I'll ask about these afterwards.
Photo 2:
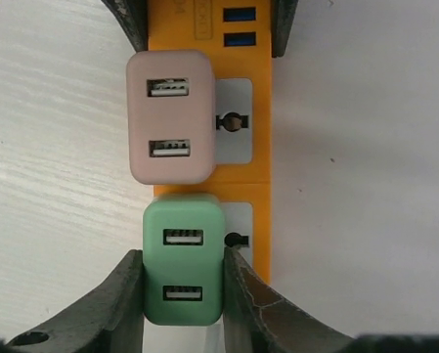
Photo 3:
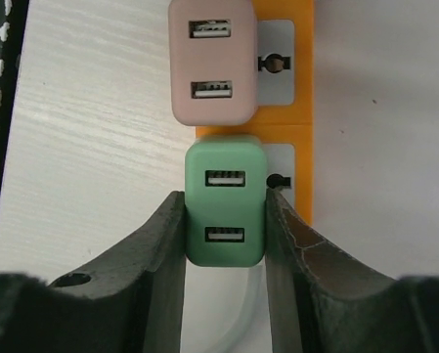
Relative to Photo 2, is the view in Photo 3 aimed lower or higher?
Lower.
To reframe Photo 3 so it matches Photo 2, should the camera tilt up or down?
Up.
